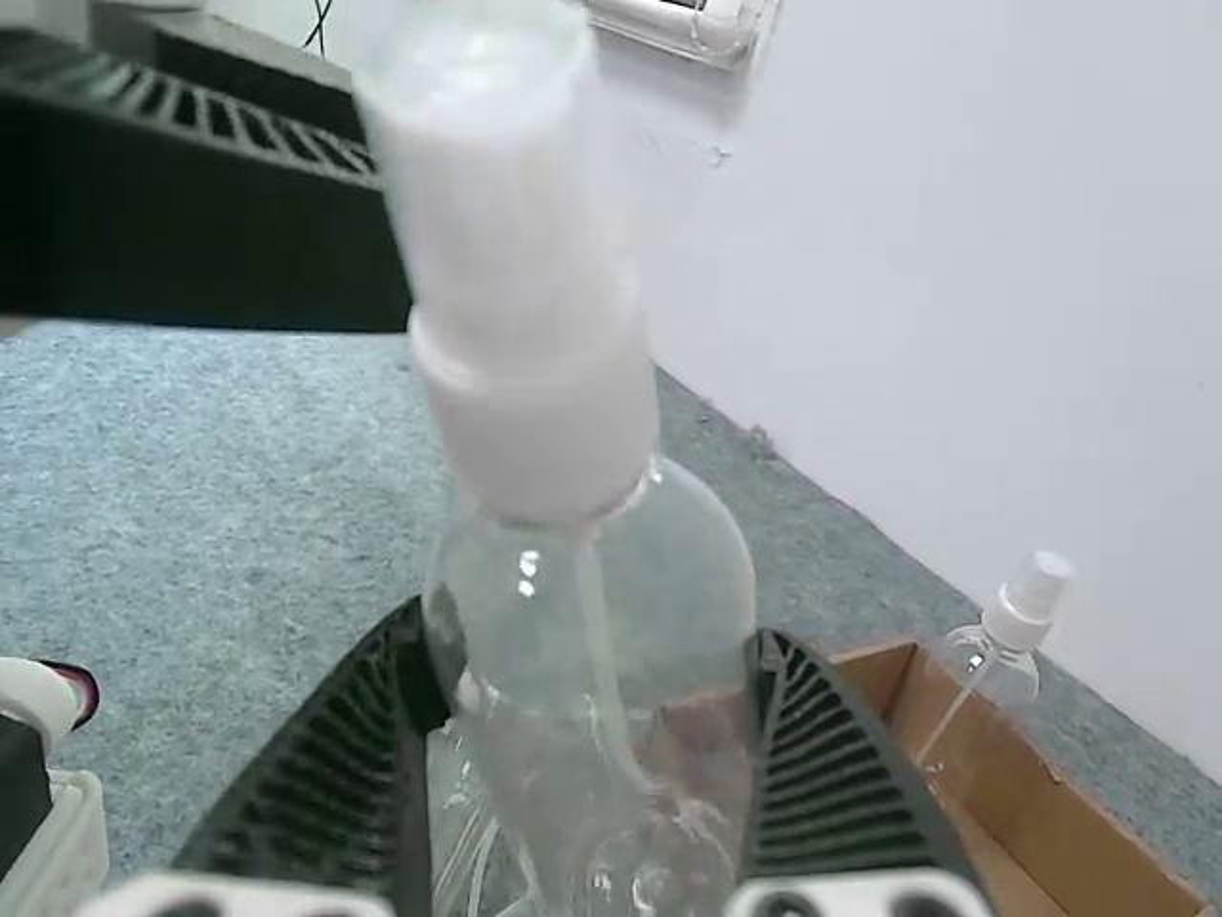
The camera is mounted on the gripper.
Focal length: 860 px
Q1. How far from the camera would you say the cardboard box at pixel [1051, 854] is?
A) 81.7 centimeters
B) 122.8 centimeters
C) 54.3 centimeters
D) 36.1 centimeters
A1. D

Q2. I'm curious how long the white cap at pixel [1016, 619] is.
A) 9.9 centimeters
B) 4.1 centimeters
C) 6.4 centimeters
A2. B

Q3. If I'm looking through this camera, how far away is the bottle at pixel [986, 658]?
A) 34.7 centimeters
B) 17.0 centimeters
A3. A

